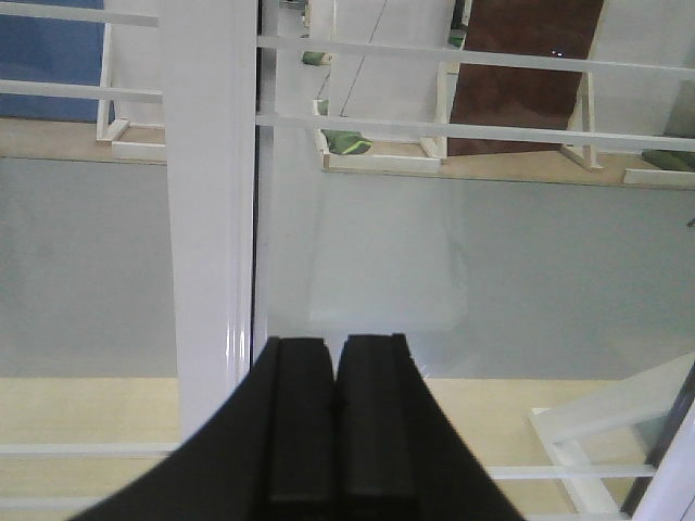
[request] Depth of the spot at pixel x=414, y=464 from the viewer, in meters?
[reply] 0.075 meters
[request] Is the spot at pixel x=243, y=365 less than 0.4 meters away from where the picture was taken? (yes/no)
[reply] No
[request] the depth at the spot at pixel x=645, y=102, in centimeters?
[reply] 49.9 centimeters
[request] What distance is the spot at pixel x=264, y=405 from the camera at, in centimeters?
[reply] 8.9 centimeters
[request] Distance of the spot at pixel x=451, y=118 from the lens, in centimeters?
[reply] 48.1 centimeters
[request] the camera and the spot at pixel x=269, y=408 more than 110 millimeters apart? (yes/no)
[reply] No
